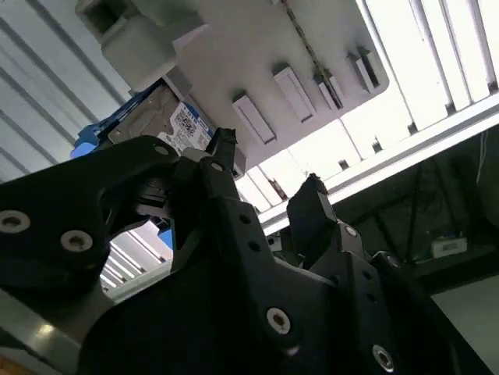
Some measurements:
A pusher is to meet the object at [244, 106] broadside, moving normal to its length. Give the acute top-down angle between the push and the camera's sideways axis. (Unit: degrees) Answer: Approx. 39 deg.
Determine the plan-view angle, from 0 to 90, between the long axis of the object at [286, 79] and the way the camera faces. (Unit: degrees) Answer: Approx. 39 deg.
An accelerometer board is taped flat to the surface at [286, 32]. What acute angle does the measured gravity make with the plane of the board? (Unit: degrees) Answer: Approx. 90 deg.
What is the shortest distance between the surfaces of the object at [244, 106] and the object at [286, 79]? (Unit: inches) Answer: Approx. 1.1 inches.
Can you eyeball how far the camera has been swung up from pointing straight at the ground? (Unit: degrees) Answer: Approx. 33 deg.
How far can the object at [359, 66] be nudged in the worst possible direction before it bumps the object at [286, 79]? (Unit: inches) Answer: Approx. 1.8 inches.
